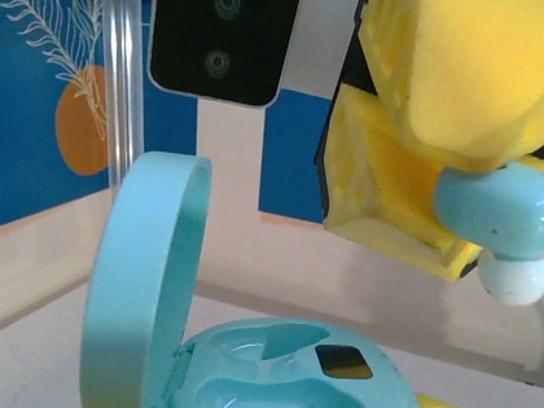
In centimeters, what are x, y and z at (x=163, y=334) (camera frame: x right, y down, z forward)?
(-1.8, 2.2, 8.4)

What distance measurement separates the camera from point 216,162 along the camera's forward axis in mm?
795

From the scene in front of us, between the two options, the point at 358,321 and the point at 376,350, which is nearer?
the point at 376,350

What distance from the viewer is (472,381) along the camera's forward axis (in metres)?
0.609

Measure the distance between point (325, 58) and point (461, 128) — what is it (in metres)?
0.090

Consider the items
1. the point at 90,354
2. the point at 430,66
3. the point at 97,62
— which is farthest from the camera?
the point at 97,62

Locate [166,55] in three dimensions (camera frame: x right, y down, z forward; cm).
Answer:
(-3.2, -4.5, 15.7)

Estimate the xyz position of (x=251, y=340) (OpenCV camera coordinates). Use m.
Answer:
(-0.004, 0.028, 0.103)

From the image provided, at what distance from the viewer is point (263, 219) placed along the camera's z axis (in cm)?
78.7

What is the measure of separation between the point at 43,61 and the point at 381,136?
0.676m

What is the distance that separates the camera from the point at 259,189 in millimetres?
777

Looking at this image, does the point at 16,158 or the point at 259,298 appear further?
the point at 259,298

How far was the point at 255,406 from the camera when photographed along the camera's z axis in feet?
0.239

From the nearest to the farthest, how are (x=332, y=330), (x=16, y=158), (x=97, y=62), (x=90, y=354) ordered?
(x=90, y=354)
(x=332, y=330)
(x=16, y=158)
(x=97, y=62)

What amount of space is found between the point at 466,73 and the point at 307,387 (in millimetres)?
55

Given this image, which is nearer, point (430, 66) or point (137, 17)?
point (430, 66)

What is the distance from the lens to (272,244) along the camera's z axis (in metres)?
0.790

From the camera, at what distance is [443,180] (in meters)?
0.083

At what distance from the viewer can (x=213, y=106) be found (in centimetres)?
77.5

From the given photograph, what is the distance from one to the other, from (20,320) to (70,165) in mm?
231

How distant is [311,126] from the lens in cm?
72.1

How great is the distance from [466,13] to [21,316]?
2.473ft

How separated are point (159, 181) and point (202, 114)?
0.736 m
